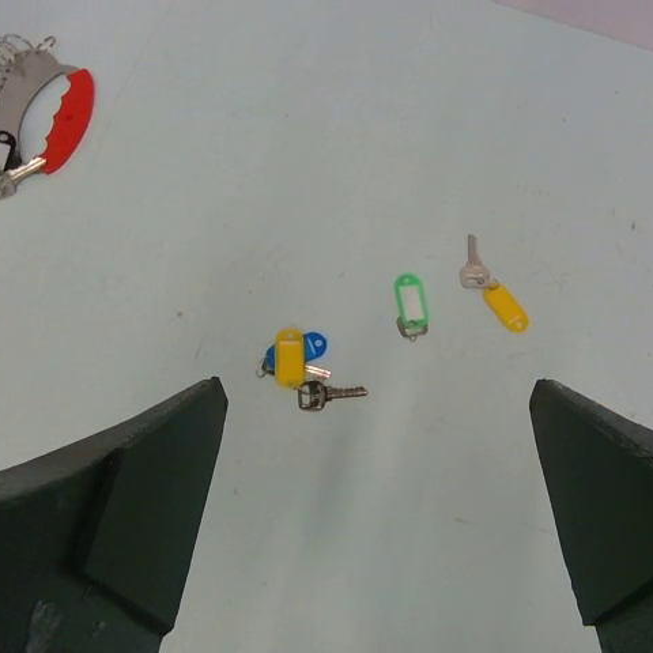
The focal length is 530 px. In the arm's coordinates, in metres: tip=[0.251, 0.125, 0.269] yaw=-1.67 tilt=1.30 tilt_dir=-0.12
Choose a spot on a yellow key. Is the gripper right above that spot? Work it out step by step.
Yellow key: pixel (504, 305)
Going straight down, the gripper lands at: (356, 495)
Error right in the image ≈ 0.121 m
Error up in the image ≈ 0.154 m
Image right, in the arm's axes = (cos(yaw), sin(yaw)) = (cos(-1.67), sin(-1.67)) = (-0.099, -0.995)
Image up, in the arm's axes = (-sin(yaw), cos(yaw)) = (0.995, -0.099)
Move = error right × image right + error up × image up = 0.121 × (-0.099, -0.995) + 0.154 × (0.995, -0.099) = (0.141, -0.136) m
Goal = tip + move = (0.251, 0.125) + (0.141, -0.136) = (0.392, -0.011) m
Distance to move = √(0.141² + (-0.136)²) = 0.196 m
Lined up (within 0.02 m)? 0.196 ≥ 0.02, so no
